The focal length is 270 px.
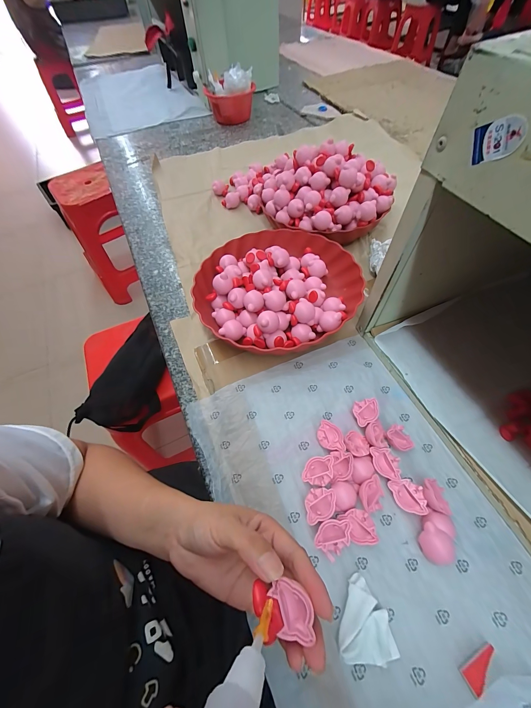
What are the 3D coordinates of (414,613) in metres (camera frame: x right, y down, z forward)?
(0.129, 0.224, 0.232)

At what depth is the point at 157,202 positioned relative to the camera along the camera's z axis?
2.032ft

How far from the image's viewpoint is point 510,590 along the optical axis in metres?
0.23

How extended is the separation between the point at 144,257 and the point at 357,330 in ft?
1.35

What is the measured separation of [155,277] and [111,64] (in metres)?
1.71

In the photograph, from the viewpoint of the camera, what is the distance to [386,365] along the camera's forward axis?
1.162 ft

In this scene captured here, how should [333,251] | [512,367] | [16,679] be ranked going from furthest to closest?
[333,251], [512,367], [16,679]

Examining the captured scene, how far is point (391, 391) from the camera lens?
34.0cm

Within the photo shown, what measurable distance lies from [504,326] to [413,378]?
15.6cm

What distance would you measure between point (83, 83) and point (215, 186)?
1.18m

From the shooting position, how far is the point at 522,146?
152mm

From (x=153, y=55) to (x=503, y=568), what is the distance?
2167 mm

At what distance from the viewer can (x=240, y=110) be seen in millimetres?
833

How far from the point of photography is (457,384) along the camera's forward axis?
12.83 inches

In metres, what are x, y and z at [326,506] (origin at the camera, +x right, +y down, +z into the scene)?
(0.060, 0.152, 0.267)

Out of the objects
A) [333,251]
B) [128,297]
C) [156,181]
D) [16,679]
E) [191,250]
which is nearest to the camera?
[16,679]

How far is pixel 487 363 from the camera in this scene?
1.101 feet

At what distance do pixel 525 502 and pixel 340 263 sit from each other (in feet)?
1.19

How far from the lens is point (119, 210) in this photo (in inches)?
23.82

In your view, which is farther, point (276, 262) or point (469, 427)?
point (276, 262)

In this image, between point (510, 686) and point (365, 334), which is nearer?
point (510, 686)

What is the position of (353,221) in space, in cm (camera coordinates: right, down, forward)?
(15.3, -23.0, 46.7)
